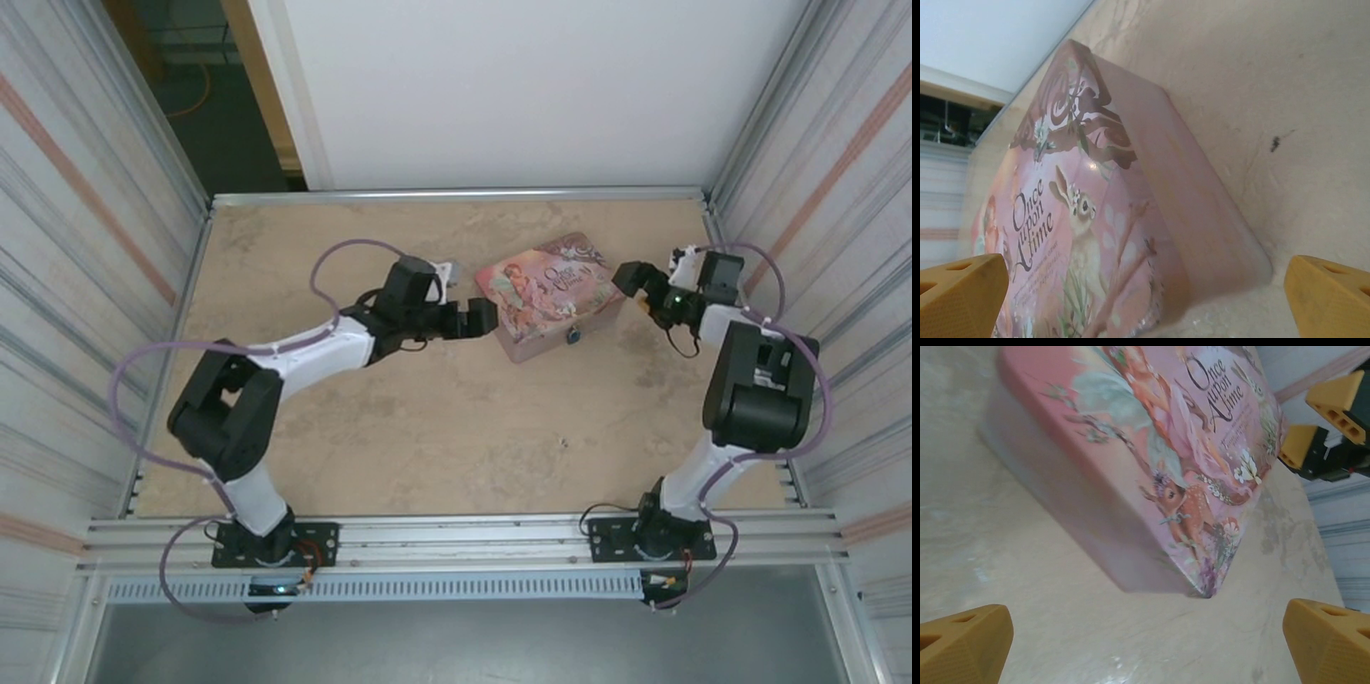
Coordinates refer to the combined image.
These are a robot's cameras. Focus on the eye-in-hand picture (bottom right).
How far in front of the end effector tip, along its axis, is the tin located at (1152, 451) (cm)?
9.1
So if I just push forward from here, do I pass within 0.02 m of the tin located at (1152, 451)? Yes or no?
no
